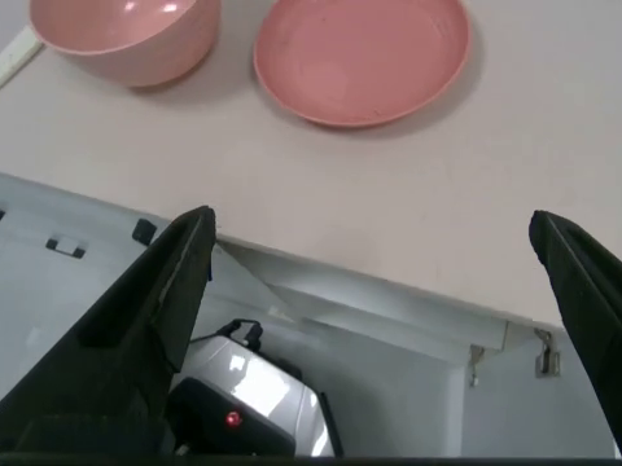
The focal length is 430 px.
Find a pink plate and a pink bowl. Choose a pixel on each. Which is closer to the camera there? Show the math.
Pink plate: at (359, 58), depth ≈ 39.4 cm
Pink bowl: at (131, 45), depth ≈ 30.8 cm
Comparison: 30.8 < 39.4
Closer: pink bowl
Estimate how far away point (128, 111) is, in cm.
38.9
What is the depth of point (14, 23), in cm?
45.6
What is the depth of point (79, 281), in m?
1.226
